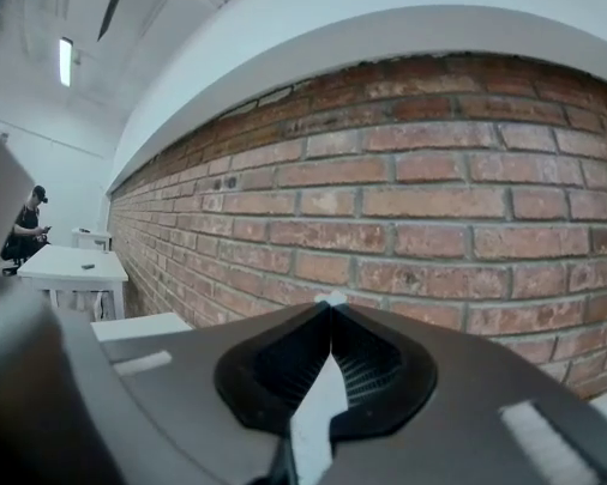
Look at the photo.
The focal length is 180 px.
From the look of it, the spot at [392, 155] is 24.7cm from the camera.
Of the two, the spot at [262, 73] and the spot at [486, 266], the one nearest the camera is the spot at [486, 266].
The distance between the camera and the spot at [498, 252] comes out to 16.8cm.
